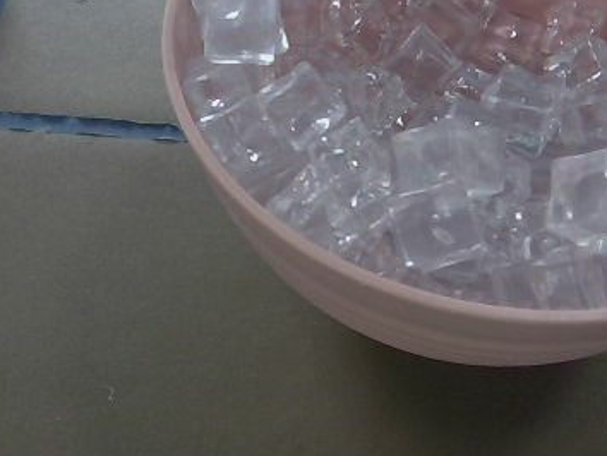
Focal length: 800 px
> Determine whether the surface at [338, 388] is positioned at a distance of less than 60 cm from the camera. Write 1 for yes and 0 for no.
1
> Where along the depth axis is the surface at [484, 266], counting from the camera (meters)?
Approximately 0.217 m.
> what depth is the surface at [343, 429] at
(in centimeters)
Approximately 26.7 cm.
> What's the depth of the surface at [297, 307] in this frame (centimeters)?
Approximately 29.3 cm.
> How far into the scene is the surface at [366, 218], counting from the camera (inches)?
Approximately 8.7 in.
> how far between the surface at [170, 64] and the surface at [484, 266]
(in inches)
Approximately 4.1 in.
